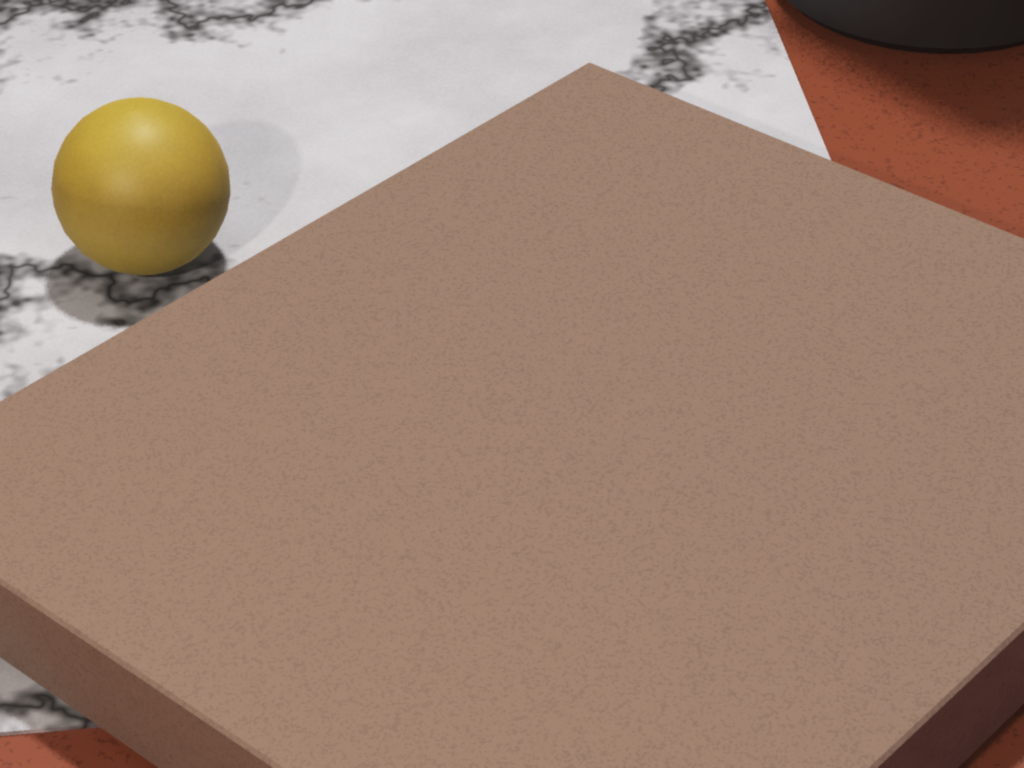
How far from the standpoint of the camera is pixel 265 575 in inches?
19.56

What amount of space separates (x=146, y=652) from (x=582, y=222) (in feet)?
0.580

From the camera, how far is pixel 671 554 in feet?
1.640

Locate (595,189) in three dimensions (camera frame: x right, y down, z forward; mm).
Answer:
(21, -48, 614)

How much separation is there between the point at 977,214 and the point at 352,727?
0.871 ft

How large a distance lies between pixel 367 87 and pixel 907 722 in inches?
12.26

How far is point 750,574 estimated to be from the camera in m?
0.494

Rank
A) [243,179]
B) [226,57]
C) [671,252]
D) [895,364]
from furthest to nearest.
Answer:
[226,57], [243,179], [671,252], [895,364]

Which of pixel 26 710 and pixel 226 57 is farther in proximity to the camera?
pixel 226 57

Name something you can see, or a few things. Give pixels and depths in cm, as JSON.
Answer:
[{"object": "ball", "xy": [140, 186], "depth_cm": 60.1}]

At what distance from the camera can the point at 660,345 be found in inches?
22.01

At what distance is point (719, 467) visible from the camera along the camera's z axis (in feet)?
1.714

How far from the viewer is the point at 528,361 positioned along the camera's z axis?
0.555m

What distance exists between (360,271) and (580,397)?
7.3 cm

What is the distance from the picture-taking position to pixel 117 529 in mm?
509

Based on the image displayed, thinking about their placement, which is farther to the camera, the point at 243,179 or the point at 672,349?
the point at 243,179

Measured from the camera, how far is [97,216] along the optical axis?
60.4 cm

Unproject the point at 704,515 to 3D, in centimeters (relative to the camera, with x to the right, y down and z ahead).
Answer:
(4.0, 2.7, 51.0)
